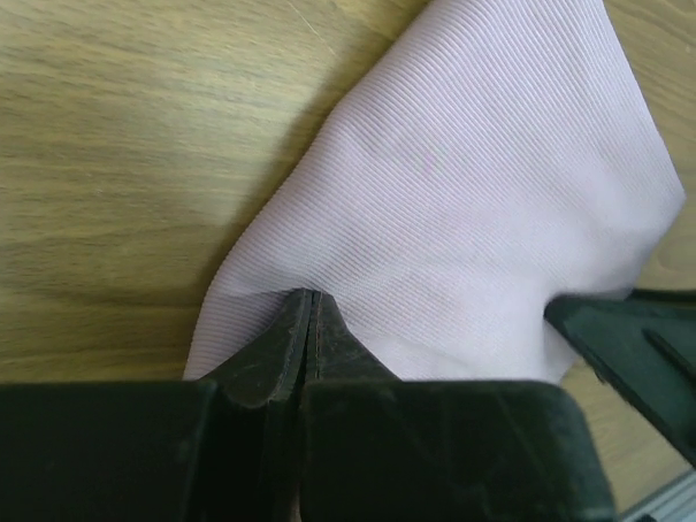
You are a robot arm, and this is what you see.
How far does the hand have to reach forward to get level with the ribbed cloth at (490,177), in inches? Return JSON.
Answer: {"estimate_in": 1.7}
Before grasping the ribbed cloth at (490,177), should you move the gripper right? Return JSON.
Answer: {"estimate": true}
